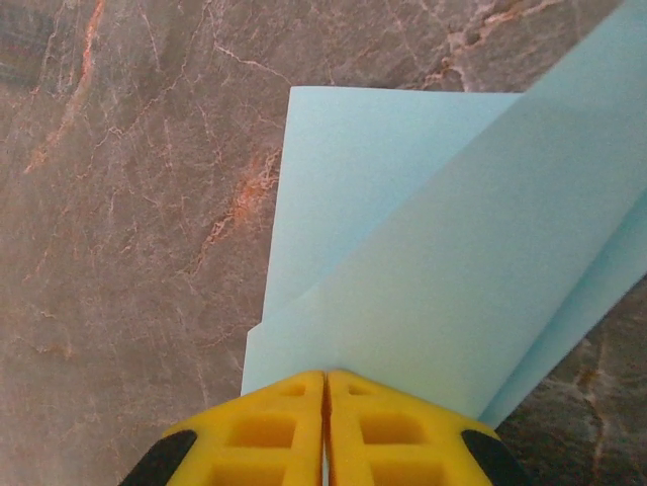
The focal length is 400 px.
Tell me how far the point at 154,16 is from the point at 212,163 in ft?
0.188

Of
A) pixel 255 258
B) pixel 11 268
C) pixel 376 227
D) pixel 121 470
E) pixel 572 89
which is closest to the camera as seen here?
pixel 572 89

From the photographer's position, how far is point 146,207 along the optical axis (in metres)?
0.140

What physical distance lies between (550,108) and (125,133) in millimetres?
139

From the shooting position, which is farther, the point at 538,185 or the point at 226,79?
the point at 226,79

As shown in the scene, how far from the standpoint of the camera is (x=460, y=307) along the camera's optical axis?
0.074m

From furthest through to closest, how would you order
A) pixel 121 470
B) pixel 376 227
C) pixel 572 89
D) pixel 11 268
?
pixel 11 268
pixel 121 470
pixel 376 227
pixel 572 89

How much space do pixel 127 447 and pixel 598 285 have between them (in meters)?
0.183

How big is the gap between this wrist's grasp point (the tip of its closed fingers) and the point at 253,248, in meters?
0.041

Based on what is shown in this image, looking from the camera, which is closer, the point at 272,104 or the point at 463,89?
the point at 463,89

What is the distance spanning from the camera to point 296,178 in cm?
9.6

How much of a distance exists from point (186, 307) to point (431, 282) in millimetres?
86

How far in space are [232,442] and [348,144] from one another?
6.2 cm

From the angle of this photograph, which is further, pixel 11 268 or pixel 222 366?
pixel 11 268

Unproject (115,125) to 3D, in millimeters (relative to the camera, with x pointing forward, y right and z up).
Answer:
(149, -81, 44)

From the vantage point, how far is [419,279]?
79 millimetres

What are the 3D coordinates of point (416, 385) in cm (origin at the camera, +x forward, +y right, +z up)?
(7.9, 1.8, -2.9)

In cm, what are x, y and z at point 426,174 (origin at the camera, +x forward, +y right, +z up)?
(7.6, 1.9, 1.3)

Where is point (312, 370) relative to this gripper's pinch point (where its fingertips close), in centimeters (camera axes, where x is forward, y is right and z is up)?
(0.3, -0.4, 0.4)

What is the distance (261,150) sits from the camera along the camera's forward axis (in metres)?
0.103

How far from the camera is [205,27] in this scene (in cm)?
11.3

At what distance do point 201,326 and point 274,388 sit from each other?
0.178 feet

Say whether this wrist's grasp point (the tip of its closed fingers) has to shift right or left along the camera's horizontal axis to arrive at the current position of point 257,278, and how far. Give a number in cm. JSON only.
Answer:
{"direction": "left", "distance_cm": 1.9}

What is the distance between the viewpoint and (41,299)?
217mm

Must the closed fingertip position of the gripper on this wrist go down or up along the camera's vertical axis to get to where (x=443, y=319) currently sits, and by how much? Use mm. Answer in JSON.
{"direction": "up", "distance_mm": 20}

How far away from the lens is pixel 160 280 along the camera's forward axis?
13.9cm

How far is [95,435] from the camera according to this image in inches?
7.32
